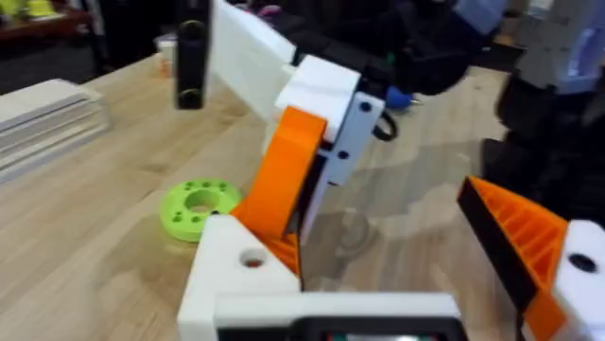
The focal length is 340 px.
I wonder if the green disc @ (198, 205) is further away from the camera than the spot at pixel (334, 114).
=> Yes
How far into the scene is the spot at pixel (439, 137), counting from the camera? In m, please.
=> I'd estimate 0.569 meters.
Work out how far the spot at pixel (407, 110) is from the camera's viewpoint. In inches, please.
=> 25.2 inches, roughly.
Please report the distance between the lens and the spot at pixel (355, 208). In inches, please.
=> 16.5 inches, roughly.
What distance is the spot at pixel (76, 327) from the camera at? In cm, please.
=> I'd estimate 28.1 centimeters.
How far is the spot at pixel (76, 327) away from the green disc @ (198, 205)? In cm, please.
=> Approximately 16.1 centimeters.
